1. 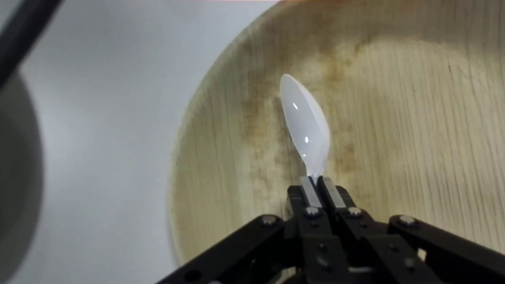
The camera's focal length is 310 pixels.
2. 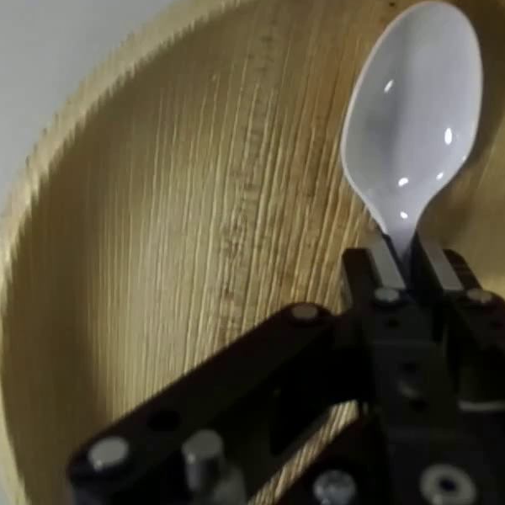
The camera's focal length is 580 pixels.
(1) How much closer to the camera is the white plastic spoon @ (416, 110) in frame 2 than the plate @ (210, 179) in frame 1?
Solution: 37mm
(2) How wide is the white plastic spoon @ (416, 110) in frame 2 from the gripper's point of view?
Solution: 36mm
